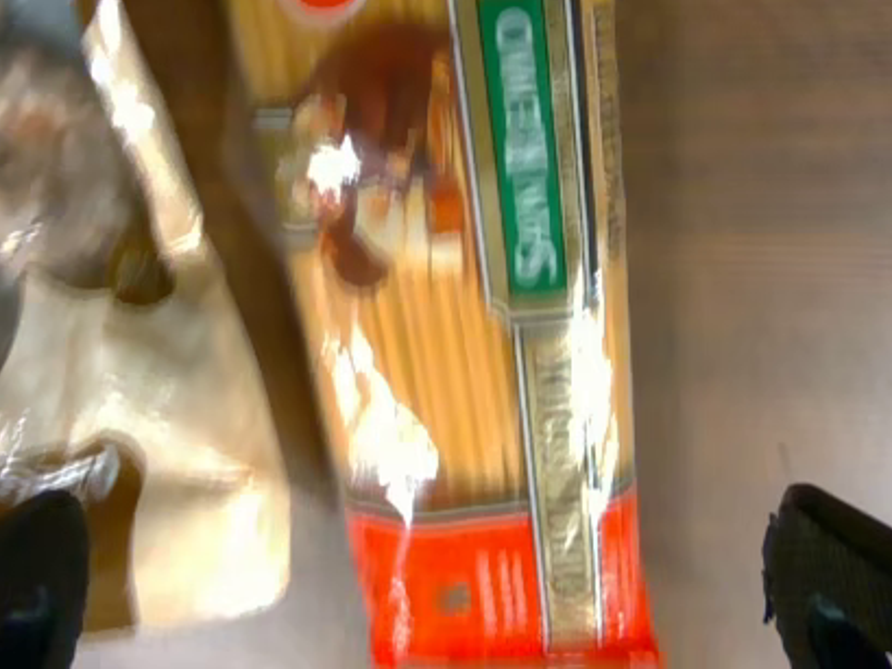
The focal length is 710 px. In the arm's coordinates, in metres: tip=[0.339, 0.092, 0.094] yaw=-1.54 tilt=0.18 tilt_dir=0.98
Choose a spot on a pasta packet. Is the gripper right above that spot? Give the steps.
Pasta packet: at (472, 212)
Going straight down, the gripper lands at: (496, 317)
Offset right in the image ≈ -0.005 m
Offset up in the image ≈ 0.024 m
Image right, in the arm's axes = (cos(yaw), sin(yaw)) = (cos(-1.54), sin(-1.54)) = (0.031, -1.000)
Image up, in the arm's axes = (-sin(yaw), cos(yaw)) = (1.000, 0.031)
Move = offset right · image right + offset up · image up = -0.005 · (0.031, -1.000) + 0.024 · (1.000, 0.031) = (0.024, 0.006) m
New position = tip + move = (0.339, 0.092) + (0.024, 0.006) = (0.363, 0.098) m
Length of the move = √(0.024² + 0.006²) = 0.025 m
Lined up (within 0.02 m)? 0.025 ≥ 0.02, so no
